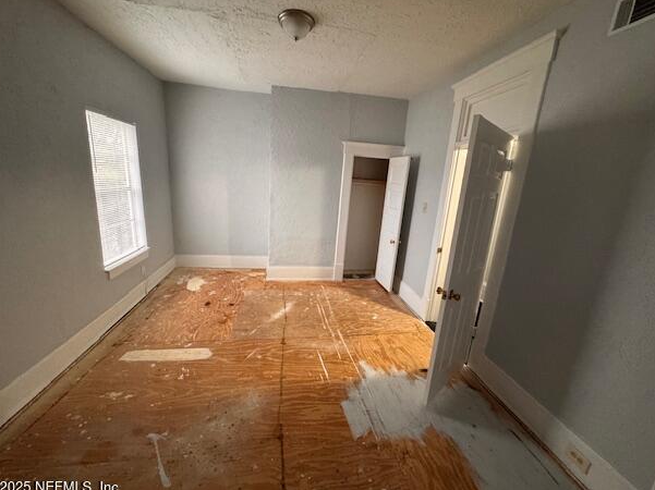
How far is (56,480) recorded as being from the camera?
1.41 m

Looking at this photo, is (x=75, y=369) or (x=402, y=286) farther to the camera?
(x=402, y=286)

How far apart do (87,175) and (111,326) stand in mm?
1452

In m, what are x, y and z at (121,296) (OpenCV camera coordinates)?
(-2.21, 0.56, 2.98)

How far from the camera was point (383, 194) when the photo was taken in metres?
4.77

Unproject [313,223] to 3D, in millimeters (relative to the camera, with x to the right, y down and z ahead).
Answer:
(-216, -328, 4267)

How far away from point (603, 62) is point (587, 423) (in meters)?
1.99

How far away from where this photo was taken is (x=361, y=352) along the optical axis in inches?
103

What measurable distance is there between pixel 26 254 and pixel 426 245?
11.7ft

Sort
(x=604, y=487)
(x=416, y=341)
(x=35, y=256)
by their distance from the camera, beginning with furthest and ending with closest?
(x=416, y=341)
(x=35, y=256)
(x=604, y=487)

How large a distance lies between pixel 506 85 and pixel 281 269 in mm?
3451

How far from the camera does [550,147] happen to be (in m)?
1.77

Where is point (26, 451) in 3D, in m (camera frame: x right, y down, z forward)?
(-1.67, 1.15, 1.54)

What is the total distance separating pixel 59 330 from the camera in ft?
7.01

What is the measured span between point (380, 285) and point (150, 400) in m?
3.20

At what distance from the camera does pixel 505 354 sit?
6.75 feet

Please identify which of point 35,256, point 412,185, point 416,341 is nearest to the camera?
point 35,256

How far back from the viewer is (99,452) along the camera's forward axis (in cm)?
155

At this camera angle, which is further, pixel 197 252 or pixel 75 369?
pixel 197 252

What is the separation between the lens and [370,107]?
3951 millimetres

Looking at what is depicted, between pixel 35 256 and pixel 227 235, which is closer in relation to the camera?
pixel 35 256

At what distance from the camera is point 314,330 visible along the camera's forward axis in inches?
115

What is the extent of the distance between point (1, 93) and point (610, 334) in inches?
146
